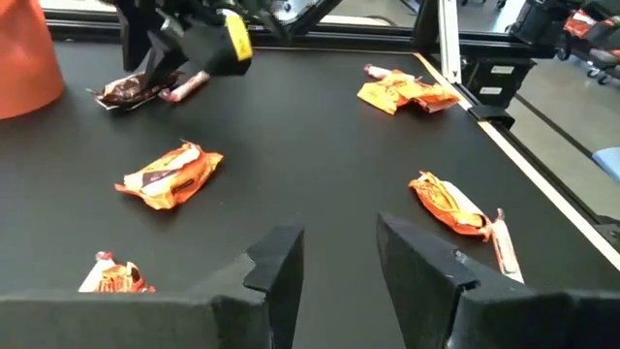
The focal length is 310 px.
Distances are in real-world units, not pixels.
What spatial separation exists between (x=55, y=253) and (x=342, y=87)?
0.34 meters

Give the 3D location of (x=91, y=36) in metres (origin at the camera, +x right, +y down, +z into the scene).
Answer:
(-0.315, -0.201, 0.442)

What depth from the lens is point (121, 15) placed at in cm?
29.5

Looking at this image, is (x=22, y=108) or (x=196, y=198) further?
(x=22, y=108)

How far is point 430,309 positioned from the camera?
69 millimetres

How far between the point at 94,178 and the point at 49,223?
0.156ft

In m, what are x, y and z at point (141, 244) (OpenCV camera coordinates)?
(-0.119, 0.047, 0.217)

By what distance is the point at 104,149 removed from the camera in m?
0.28

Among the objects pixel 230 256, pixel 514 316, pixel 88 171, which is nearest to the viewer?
pixel 514 316

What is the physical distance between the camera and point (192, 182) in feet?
0.82

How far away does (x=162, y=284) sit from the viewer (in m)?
0.20

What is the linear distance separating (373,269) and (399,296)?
0.14m

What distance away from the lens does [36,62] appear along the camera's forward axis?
300mm

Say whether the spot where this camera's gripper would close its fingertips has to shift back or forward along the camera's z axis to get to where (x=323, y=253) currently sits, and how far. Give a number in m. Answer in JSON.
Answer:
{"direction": "forward", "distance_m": 0.118}

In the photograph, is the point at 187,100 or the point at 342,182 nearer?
the point at 342,182

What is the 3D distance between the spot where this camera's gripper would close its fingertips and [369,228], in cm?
14.5

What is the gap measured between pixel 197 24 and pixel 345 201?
0.20m

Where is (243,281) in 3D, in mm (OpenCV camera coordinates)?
(-14, 21, 62)

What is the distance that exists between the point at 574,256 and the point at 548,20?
0.51m

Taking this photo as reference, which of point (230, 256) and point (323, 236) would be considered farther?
point (323, 236)

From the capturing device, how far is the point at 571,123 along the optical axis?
2.17 meters

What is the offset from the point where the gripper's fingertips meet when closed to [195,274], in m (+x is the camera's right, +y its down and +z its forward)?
(-0.087, 0.045, 0.096)

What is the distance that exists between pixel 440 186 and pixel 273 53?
325 mm

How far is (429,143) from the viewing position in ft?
1.13

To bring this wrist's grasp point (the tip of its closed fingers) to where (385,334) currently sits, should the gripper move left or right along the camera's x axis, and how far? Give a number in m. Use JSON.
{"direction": "right", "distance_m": 0.034}

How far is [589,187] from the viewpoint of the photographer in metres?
1.65

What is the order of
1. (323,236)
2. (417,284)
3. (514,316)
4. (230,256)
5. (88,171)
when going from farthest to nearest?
(88,171) → (323,236) → (230,256) → (417,284) → (514,316)
